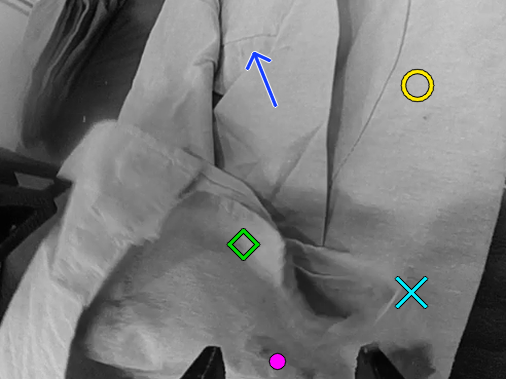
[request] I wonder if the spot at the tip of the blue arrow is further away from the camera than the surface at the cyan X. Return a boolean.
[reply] True
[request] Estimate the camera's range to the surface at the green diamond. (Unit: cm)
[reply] ~14.9 cm.
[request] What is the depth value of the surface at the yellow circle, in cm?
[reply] ~12.5 cm.
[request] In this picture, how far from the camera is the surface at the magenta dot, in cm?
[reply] ~12.5 cm.
